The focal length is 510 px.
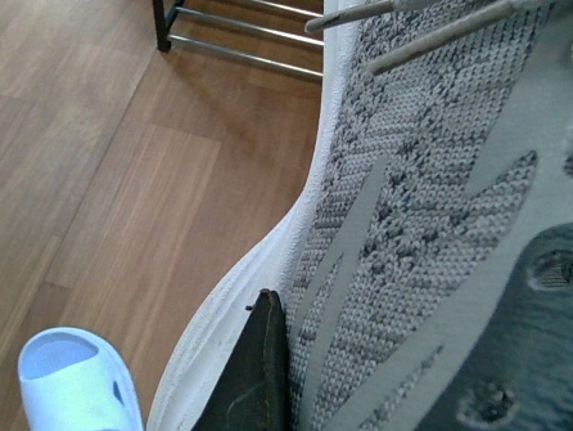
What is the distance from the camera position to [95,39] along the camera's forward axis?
0.714 metres

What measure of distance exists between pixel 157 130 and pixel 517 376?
2.099ft

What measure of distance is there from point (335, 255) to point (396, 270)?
1.4cm

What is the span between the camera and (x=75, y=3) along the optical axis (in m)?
0.744

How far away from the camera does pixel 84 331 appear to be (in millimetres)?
499

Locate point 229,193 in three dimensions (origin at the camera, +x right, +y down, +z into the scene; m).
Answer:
(-0.070, -0.027, 0.624)

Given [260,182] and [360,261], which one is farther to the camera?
[260,182]

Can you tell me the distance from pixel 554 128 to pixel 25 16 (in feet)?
2.721

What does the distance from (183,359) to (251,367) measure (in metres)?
0.058

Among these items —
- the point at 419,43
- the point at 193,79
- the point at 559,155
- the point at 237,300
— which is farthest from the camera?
the point at 193,79

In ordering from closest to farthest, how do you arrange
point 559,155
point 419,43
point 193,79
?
point 559,155 → point 419,43 → point 193,79

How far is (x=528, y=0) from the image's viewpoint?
72 millimetres

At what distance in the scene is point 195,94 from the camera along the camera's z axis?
2.261 feet

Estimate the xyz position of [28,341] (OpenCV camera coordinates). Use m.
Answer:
(-0.263, 0.129, 0.504)

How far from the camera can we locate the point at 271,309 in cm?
8.8

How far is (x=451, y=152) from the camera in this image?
0.076 m

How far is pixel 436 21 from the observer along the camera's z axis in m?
0.087

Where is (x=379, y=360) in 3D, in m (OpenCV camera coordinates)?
(0.012, 0.019, 0.070)

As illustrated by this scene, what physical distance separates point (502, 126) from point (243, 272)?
0.230ft

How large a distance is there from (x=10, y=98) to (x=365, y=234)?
2.288 feet

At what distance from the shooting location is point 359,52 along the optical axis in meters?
0.105

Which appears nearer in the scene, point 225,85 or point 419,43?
point 419,43

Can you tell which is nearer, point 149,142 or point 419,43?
point 419,43
